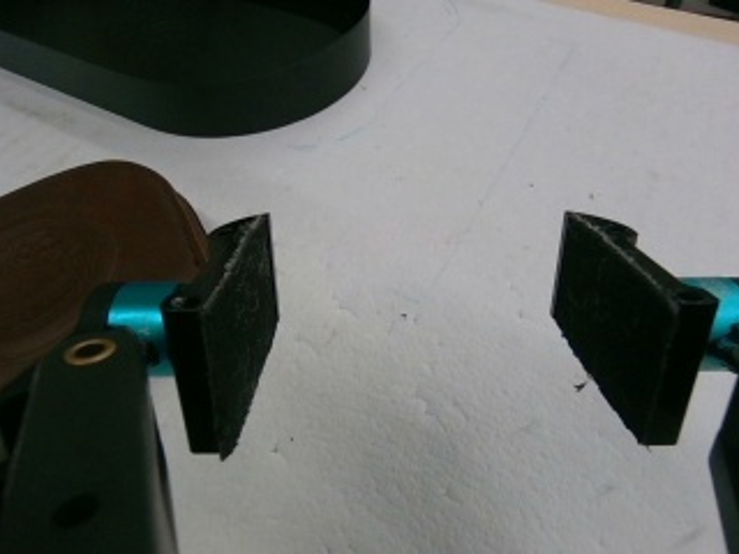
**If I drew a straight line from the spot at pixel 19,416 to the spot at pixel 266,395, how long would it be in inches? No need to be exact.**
4

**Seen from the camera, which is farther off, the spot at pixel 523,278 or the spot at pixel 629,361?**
spot at pixel 523,278

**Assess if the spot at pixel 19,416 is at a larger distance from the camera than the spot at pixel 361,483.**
Nope.

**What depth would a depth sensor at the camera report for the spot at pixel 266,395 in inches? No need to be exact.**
6

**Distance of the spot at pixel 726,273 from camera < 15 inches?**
Yep.

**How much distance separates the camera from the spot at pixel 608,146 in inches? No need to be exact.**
9

